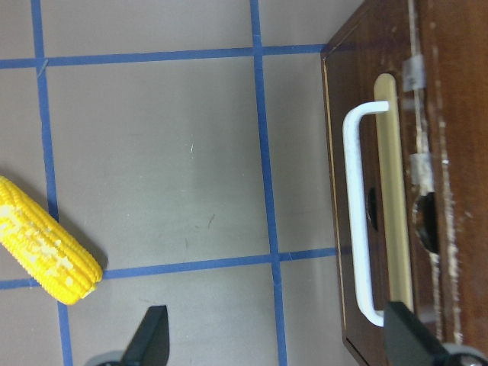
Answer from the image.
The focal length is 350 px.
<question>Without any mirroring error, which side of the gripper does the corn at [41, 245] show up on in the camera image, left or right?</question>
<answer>left</answer>
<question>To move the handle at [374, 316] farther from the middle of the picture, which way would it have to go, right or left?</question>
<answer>right</answer>
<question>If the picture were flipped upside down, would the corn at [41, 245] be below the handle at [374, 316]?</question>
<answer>yes</answer>
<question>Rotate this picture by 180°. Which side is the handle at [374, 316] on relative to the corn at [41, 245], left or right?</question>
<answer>left</answer>
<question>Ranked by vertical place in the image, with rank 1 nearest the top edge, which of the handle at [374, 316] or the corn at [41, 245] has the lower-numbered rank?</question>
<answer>the corn</answer>
